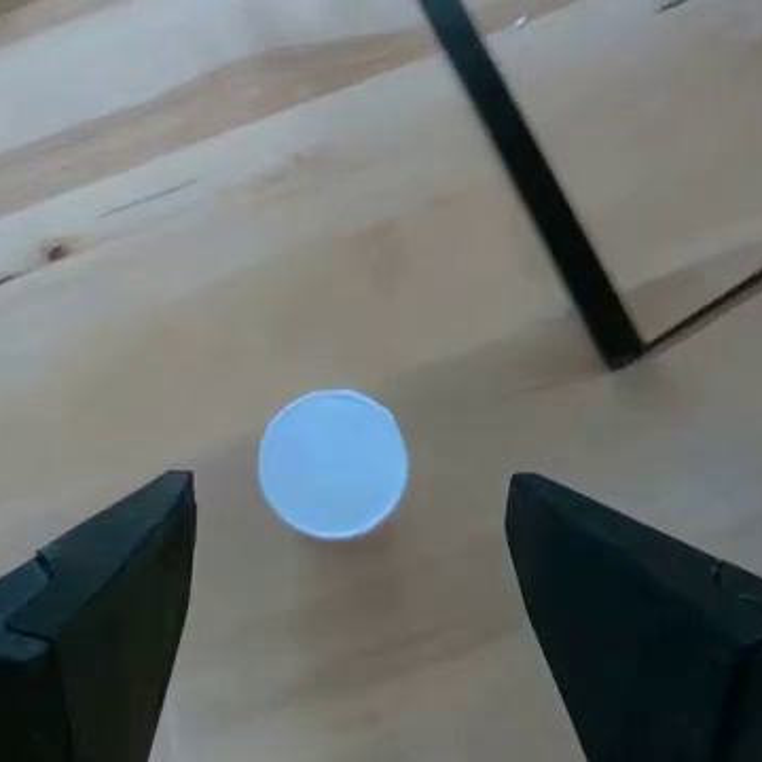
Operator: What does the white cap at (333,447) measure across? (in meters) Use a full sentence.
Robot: The real-world width of the white cap at (333,447) is close to 0.026 meters.
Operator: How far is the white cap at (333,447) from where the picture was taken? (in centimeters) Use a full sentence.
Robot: Measured from the camera, the white cap at (333,447) is 12.3 centimeters away.
